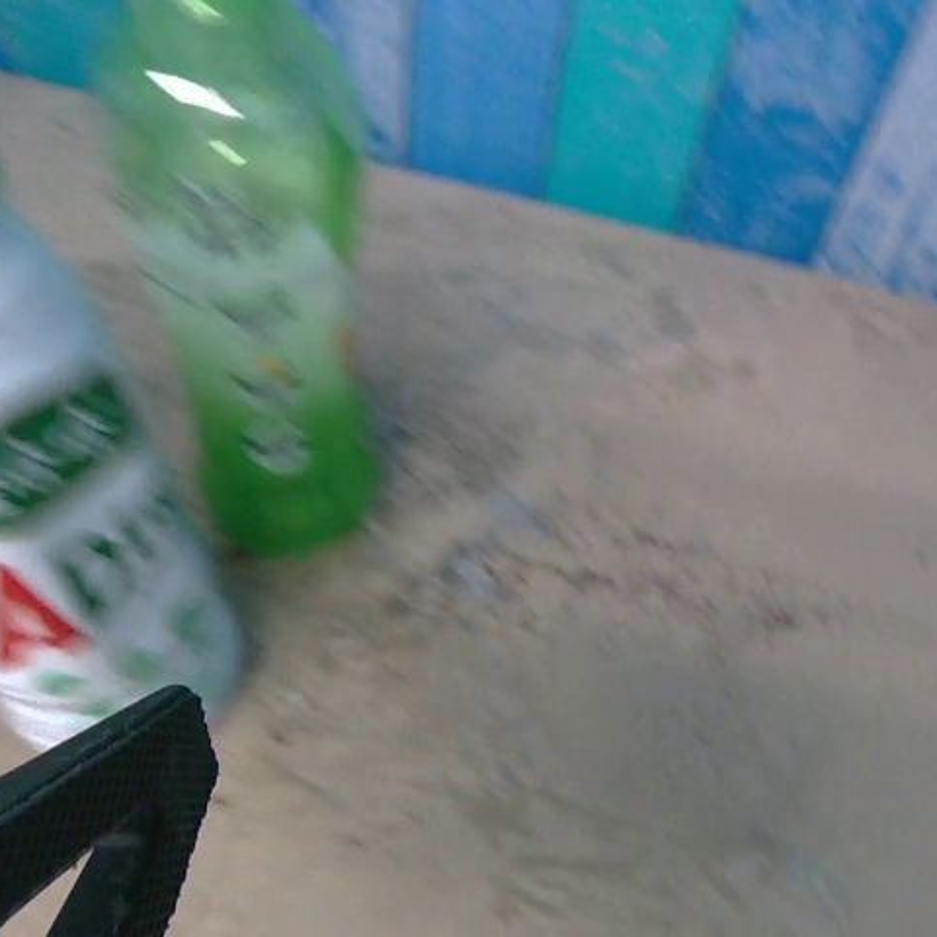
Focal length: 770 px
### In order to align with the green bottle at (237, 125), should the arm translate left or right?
left

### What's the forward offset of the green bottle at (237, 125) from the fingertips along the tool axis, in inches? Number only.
4.7

